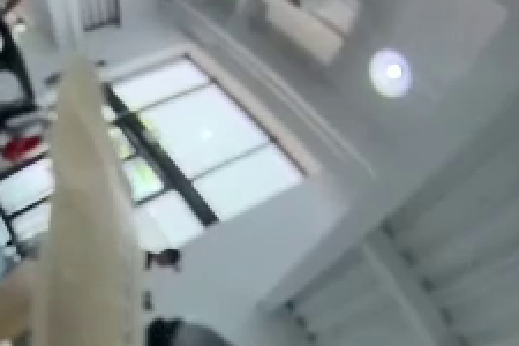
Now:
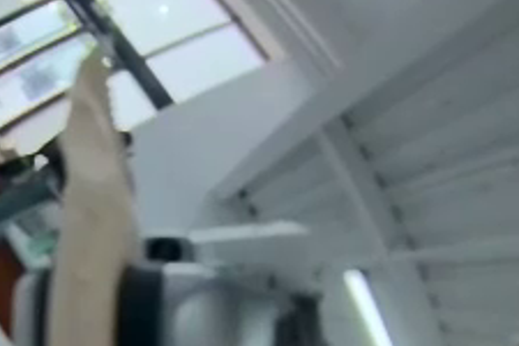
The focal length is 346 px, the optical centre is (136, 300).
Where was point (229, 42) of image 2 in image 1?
[269, 161]
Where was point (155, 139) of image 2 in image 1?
[203, 255]
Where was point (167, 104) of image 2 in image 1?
[213, 222]
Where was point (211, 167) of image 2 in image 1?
[257, 280]
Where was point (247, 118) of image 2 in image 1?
[290, 232]
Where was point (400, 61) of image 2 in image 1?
[432, 165]
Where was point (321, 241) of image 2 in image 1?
out of view
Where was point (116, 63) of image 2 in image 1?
[165, 185]
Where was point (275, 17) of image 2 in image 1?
[310, 134]
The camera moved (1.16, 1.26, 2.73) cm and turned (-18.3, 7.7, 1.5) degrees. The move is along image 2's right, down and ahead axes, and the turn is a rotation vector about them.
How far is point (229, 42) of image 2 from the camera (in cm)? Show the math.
Same point in image 1: (269, 161)
Lens distortion: too large to triangulate
Estimated depth ≈ 376.3 cm
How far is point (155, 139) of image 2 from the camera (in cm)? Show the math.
Same point in image 1: (203, 255)
Lens distortion: too large to triangulate
Estimated depth ≈ 358.5 cm
